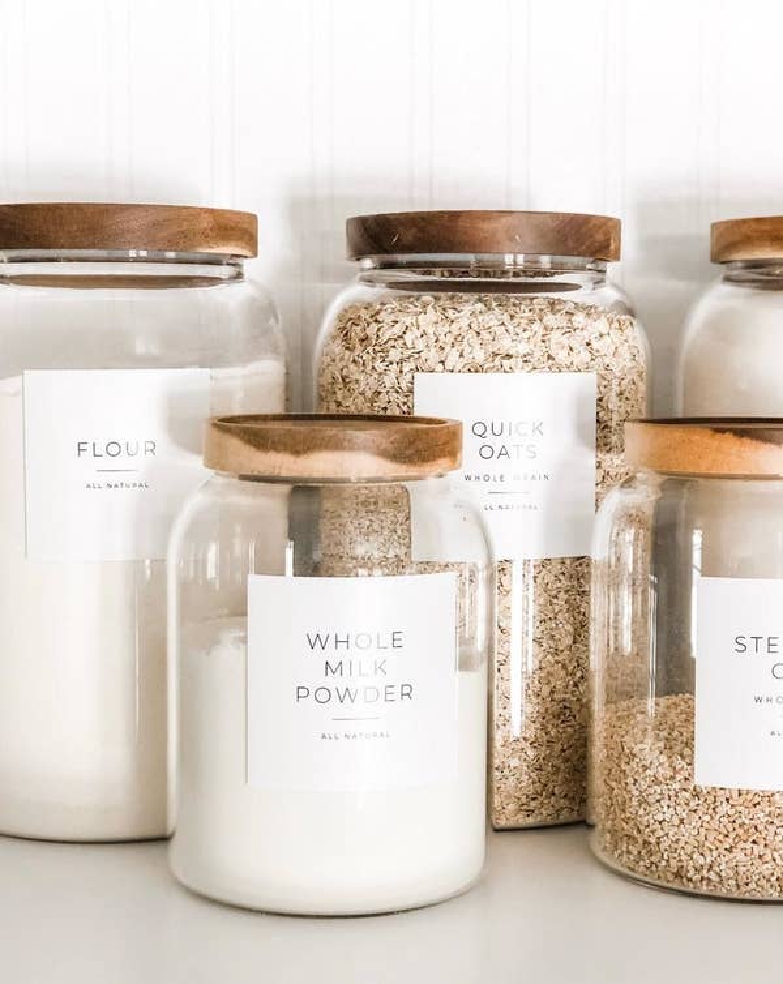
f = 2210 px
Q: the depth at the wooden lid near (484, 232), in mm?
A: About 946mm
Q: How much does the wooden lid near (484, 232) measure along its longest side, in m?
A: About 0.117m
